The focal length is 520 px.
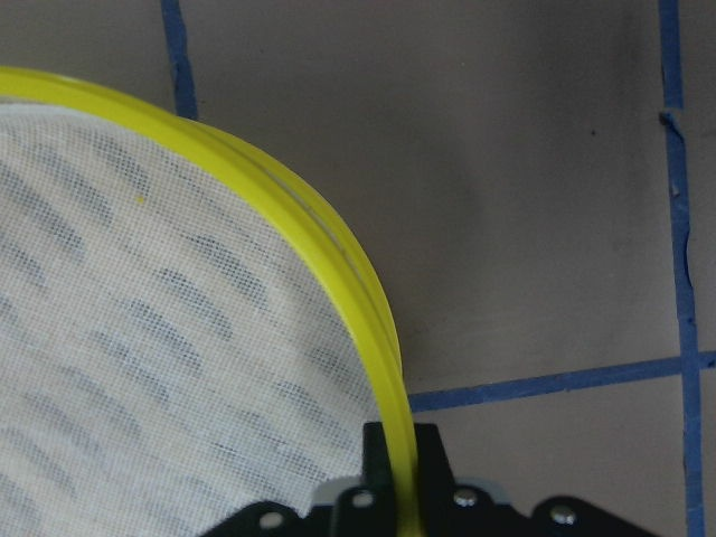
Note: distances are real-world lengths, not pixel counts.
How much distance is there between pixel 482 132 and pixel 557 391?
0.140 meters

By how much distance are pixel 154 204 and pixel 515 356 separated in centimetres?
19.4

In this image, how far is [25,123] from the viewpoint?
0.150 m

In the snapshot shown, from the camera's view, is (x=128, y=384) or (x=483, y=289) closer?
(x=128, y=384)

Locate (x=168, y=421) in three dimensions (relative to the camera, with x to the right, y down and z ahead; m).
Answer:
(-0.064, 0.051, 0.174)

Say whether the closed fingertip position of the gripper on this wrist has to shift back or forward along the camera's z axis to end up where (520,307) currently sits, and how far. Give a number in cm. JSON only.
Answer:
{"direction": "forward", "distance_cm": 10.9}

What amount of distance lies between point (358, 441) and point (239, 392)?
42 millimetres

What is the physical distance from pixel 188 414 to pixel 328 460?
0.160 feet

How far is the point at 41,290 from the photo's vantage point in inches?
6.56

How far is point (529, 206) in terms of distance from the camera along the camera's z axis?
0.866 feet

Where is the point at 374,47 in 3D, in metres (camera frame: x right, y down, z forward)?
(0.007, -0.107, 0.251)

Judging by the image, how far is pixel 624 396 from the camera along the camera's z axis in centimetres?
27.8

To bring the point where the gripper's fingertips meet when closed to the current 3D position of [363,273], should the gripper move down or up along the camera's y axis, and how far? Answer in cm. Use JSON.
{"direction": "up", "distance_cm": 5.6}

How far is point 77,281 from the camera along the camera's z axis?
166 millimetres

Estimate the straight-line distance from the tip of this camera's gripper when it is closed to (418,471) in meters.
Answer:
0.028

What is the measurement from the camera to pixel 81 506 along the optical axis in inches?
7.02

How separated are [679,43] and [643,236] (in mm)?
98

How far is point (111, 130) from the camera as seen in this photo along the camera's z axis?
0.494 ft

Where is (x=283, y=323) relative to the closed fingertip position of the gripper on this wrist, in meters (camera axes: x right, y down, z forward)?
(-0.036, -0.040, 0.003)

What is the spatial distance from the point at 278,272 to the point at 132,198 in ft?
0.161

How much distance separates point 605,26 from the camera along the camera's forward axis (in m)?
0.256

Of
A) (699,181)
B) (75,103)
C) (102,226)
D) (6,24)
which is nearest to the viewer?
(75,103)

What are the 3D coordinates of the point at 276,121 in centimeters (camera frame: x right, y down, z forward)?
(-4.0, -7.1, 25.2)

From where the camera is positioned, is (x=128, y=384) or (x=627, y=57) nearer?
(x=128, y=384)

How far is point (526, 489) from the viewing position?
0.921 ft

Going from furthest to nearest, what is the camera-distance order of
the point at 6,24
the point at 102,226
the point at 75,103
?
1. the point at 6,24
2. the point at 102,226
3. the point at 75,103

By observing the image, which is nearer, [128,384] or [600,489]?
[128,384]
